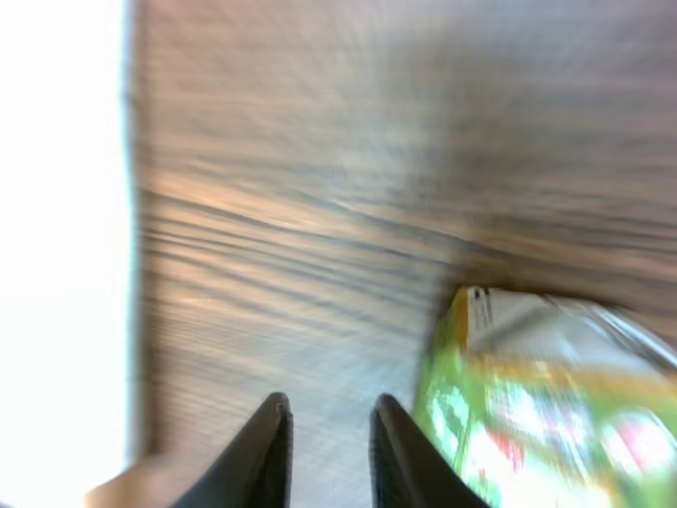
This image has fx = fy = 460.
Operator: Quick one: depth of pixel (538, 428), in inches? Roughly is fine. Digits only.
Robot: 5
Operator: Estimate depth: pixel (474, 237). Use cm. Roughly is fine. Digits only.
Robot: 14
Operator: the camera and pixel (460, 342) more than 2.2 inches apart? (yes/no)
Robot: yes
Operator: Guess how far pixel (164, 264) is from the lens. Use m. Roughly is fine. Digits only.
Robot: 0.17
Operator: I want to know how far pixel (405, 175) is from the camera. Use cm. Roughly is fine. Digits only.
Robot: 14
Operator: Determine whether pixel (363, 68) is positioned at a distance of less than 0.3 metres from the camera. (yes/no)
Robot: yes
